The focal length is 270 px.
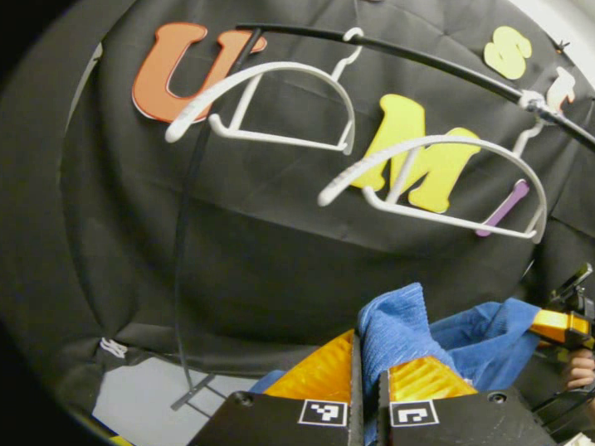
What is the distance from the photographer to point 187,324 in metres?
0.82

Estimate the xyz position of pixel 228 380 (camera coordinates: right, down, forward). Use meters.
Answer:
(-0.344, 0.729, 0.903)

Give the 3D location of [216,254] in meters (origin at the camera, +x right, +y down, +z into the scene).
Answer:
(-0.225, 0.096, 0.695)

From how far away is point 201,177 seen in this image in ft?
1.98

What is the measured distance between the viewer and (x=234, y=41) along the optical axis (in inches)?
17.78

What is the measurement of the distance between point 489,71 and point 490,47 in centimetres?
9.6

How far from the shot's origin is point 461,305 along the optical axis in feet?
2.58

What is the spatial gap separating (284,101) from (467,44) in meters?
0.54

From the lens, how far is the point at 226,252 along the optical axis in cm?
69.3

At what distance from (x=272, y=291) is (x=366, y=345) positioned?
67.0 cm

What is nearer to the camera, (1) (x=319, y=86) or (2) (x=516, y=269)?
(1) (x=319, y=86)

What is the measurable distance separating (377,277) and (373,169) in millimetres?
365

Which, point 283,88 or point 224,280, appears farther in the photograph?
point 224,280

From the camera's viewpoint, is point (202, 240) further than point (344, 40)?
Yes

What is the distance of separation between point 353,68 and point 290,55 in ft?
0.49

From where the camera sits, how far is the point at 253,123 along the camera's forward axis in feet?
1.81

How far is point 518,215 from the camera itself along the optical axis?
68.7cm

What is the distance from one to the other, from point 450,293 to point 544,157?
632mm

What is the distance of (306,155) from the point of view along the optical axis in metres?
0.59

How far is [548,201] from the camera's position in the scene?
0.58 m

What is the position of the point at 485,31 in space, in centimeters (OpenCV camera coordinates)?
(48.4, -65.3, 42.3)
